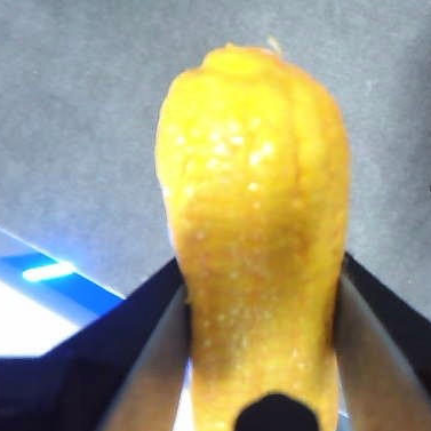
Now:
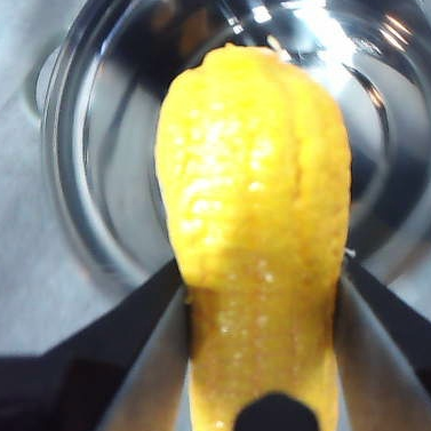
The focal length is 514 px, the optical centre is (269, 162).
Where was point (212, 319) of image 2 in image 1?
moved
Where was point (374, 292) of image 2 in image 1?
on the gripper
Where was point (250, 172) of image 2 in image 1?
moved
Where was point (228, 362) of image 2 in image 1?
moved
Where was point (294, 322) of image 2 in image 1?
moved
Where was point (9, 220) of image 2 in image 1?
out of view
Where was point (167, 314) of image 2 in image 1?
on the gripper
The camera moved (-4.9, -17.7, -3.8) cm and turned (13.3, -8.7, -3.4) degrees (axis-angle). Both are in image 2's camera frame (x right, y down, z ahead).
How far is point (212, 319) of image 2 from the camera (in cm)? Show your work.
In image 1: it moved, so can't triangulate
Depth by eye ≈ 10.5 cm
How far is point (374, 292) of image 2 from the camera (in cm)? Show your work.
In image 1: it moves with the camera, so can't triangulate
Depth by eye ≈ 10.6 cm
